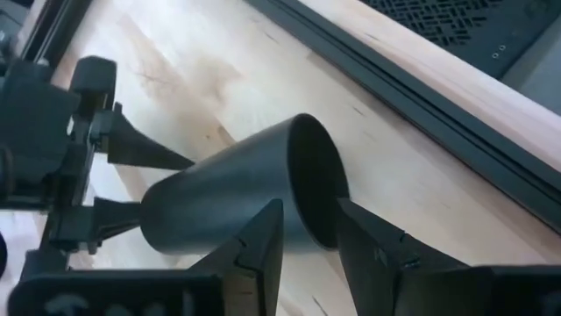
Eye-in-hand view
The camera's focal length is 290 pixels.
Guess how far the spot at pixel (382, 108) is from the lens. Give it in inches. It's about 7.4 in away.
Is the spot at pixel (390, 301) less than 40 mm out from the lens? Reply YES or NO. NO
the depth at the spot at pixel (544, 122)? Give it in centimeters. That's 14.1 cm.
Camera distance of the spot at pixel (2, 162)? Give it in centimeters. It's roughly 14.9 cm from the lens.
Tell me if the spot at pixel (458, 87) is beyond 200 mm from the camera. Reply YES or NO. NO
